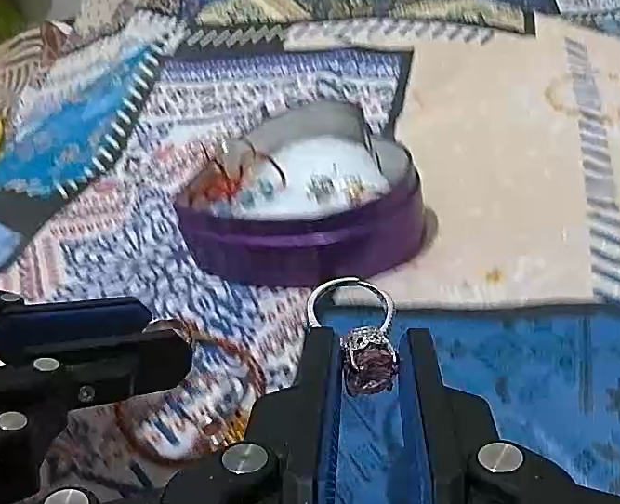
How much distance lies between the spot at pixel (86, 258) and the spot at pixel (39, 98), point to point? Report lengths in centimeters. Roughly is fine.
~47 cm.
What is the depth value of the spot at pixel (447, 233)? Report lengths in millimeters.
~222 mm.
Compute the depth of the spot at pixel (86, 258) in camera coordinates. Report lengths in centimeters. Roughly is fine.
~27 cm.
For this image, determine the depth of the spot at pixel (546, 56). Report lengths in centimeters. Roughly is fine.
~30 cm.
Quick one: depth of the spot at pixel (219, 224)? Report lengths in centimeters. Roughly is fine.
~22 cm.
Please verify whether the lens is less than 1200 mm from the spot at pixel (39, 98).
Yes.
